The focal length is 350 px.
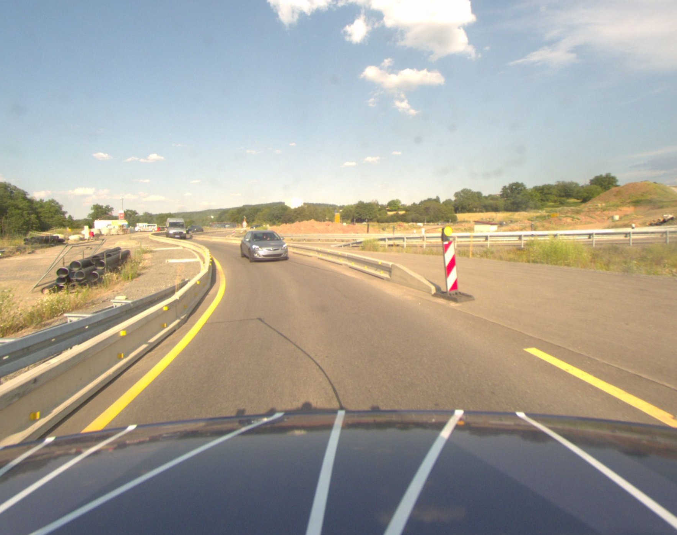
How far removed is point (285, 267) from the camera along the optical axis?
1490 centimetres

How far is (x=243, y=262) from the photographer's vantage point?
17.4 m

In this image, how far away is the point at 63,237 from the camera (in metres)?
44.0

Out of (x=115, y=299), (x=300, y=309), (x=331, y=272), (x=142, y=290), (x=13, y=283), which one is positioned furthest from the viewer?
(x=13, y=283)

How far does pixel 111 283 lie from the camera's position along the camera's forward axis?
39.2 feet

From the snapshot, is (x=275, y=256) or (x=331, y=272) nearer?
(x=331, y=272)

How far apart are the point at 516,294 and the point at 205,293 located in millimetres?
7660

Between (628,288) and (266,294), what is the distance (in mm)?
8523

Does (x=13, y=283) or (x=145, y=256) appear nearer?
(x=13, y=283)

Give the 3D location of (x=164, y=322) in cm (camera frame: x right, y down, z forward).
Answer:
(-281, 86, 576)

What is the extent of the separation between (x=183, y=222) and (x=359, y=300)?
40.1 m

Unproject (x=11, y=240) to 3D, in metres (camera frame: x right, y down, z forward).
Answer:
(-29.41, -2.52, 31.50)

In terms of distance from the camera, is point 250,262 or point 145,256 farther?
point 145,256

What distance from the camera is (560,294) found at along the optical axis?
7.52 meters

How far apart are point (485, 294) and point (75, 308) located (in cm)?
965

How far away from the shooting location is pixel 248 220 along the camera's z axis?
70.6m

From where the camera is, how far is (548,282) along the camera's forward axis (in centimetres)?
882

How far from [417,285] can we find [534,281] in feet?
11.2

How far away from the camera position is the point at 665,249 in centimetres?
1556

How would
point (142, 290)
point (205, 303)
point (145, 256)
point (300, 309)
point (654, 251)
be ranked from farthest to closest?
point (145, 256) > point (654, 251) > point (142, 290) > point (205, 303) > point (300, 309)

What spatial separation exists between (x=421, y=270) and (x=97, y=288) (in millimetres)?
11134

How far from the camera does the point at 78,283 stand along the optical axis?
11.4 metres

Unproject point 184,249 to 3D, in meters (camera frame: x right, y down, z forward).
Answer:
(-11.56, -1.42, 26.14)
